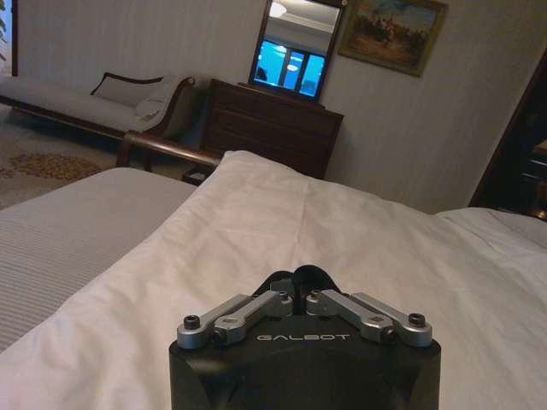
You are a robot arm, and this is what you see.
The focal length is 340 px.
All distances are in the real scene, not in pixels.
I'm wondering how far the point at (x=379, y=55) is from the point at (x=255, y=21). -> roughly 1.14 meters
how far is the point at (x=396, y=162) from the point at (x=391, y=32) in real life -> roughly 1.15 meters
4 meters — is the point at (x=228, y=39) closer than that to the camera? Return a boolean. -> true
